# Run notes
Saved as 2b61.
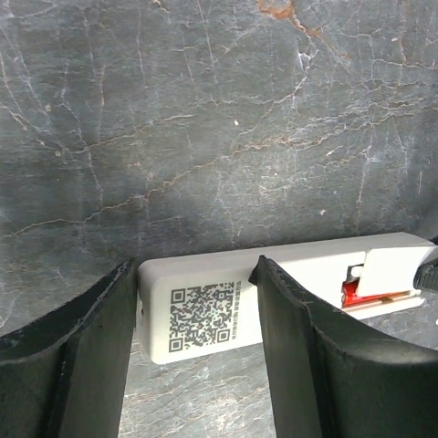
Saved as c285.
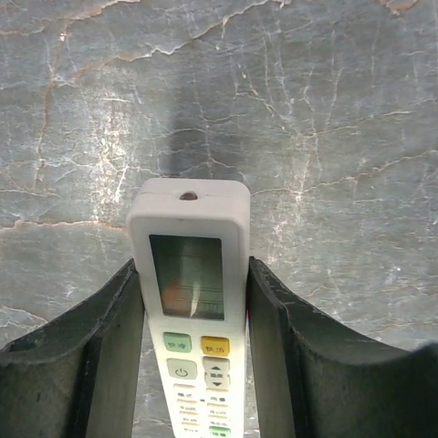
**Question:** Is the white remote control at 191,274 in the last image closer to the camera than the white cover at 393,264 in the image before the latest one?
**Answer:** yes

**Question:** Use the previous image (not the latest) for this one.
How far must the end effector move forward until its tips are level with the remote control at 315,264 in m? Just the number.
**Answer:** 0.009

